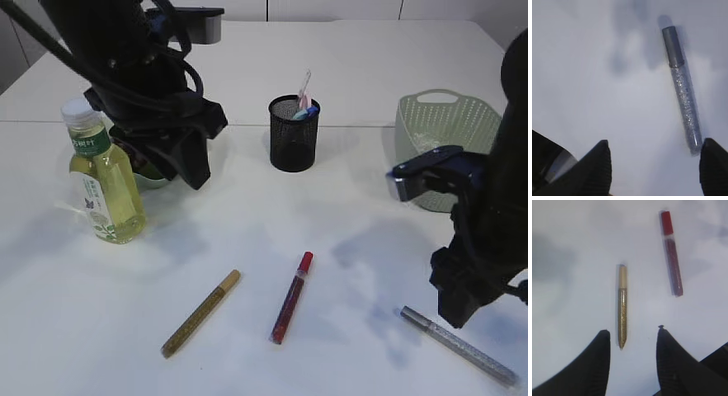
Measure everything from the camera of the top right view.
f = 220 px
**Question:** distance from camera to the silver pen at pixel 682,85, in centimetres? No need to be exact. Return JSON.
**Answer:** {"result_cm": 20}

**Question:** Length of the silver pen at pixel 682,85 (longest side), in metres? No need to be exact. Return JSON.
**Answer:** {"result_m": 0.13}

